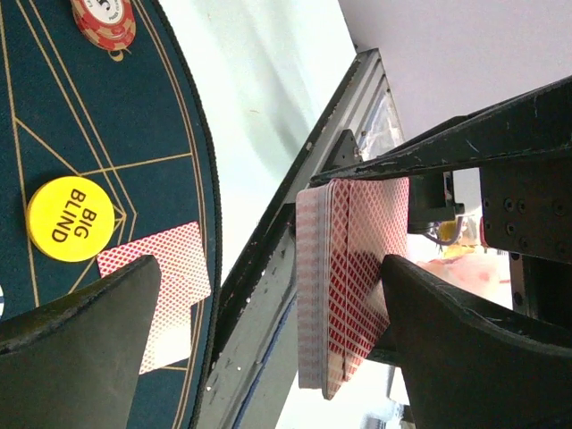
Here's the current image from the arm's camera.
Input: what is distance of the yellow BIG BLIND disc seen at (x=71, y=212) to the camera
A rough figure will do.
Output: 223 mm
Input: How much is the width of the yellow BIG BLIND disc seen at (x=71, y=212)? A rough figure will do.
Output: 48 mm
